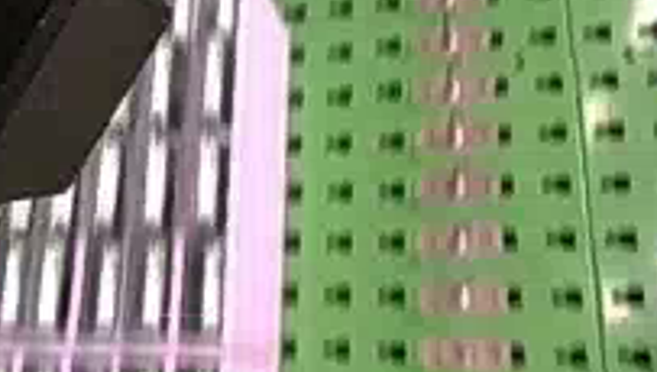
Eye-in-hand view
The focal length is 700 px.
<question>Given the spot at <402, 295> and the spot at <179, 331>, return the one farther from the camera.</question>
<answer>the spot at <402, 295></answer>
<question>Distance of the spot at <451, 315> from the lens? Give it in cm.</question>
<answer>63.7cm</answer>
<question>How far away does the spot at <53, 250> sit from the point where this was shot? Give it in cm.</question>
<answer>54.1cm</answer>
<question>What depth does the camera see the spot at <263, 240> at? Give it in cm.</question>
<answer>60.9cm</answer>
